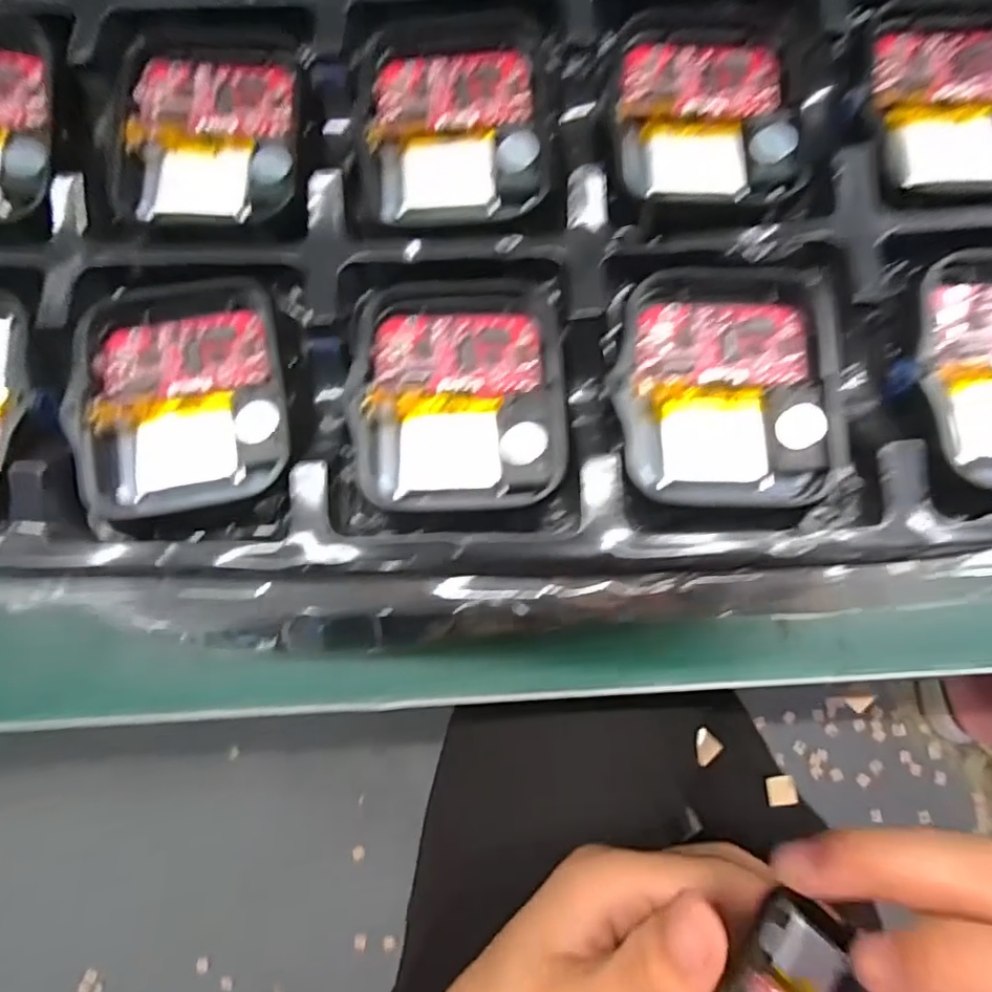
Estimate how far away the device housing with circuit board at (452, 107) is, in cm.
12.2
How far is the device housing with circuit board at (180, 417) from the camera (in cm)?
11.3
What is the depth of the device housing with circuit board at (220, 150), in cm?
12.3
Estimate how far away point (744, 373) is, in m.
0.104
